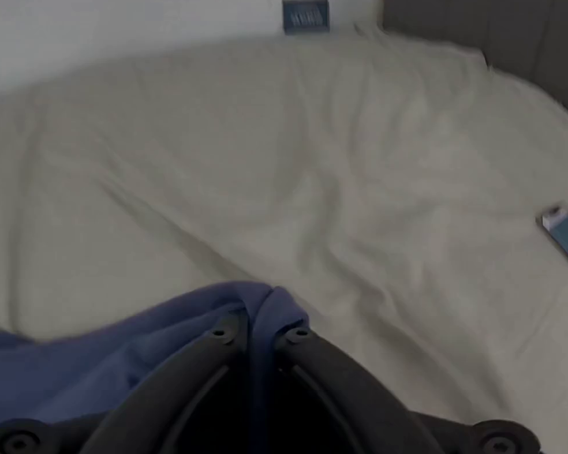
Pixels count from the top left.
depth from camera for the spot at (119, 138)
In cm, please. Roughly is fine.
Approx. 46 centimetres.
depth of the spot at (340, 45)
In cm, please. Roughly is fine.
Approx. 79 centimetres.
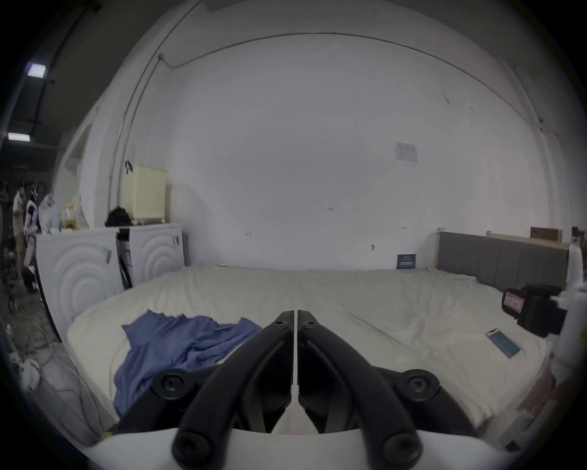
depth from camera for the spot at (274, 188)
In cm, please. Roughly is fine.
Approx. 132 centimetres.
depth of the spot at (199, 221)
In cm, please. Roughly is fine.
Approx. 143 centimetres.
